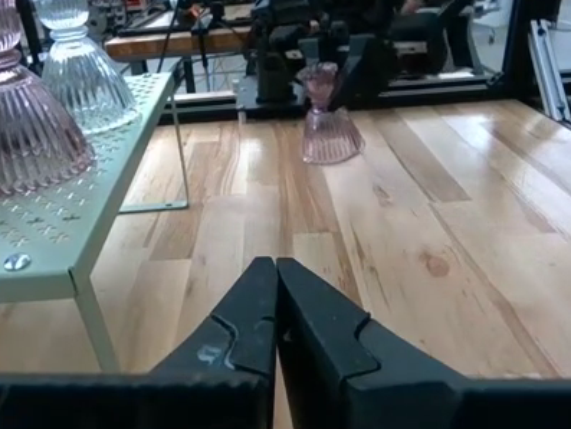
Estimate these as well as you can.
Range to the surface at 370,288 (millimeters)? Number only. 360
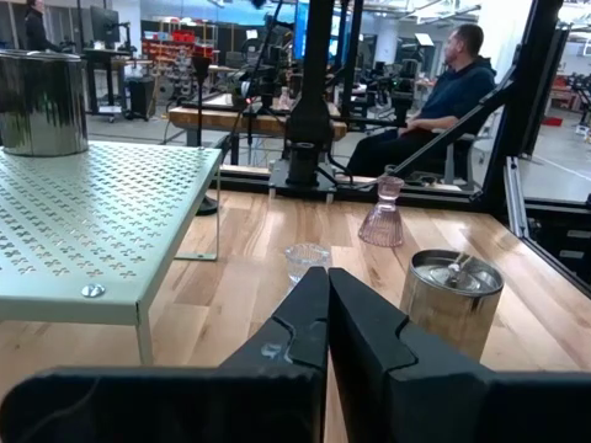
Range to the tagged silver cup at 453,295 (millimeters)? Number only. 305
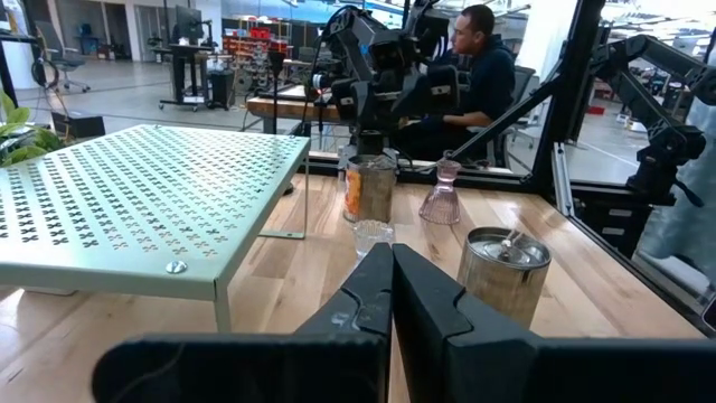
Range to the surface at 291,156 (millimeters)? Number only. 370
